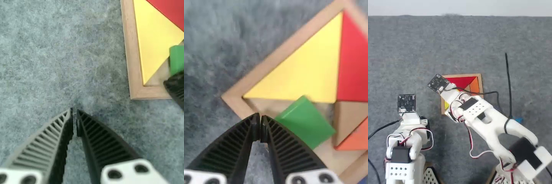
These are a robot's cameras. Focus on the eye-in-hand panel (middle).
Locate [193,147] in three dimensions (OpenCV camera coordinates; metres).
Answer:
(-0.063, 0.043, 0.132)

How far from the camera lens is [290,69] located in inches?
5.12

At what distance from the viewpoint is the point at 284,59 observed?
13.0cm

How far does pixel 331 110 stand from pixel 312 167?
0.225 feet

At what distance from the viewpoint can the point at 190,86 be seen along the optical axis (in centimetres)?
12.9

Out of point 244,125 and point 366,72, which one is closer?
point 244,125

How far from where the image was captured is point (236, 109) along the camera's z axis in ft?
0.415

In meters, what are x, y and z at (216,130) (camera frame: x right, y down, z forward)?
(-0.046, 0.030, 0.134)

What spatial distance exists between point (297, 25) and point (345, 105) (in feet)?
0.236

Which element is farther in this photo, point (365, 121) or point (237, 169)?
point (365, 121)

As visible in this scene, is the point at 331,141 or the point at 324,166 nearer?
the point at 324,166

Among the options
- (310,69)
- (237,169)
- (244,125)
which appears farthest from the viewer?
(310,69)

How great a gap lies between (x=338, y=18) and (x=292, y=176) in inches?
4.54

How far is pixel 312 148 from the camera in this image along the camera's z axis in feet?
0.438

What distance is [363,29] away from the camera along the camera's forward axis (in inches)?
5.35

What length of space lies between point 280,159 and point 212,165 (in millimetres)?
33

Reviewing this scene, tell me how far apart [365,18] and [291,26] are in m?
0.057

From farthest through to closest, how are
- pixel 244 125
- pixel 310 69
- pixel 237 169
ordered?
1. pixel 310 69
2. pixel 244 125
3. pixel 237 169

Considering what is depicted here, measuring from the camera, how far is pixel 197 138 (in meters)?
0.132

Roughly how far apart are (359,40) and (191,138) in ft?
0.484

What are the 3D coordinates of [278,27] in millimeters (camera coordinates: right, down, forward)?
(2, -50, 135)

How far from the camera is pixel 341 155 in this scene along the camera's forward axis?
0.145 metres

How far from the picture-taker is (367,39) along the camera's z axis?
0.448ft
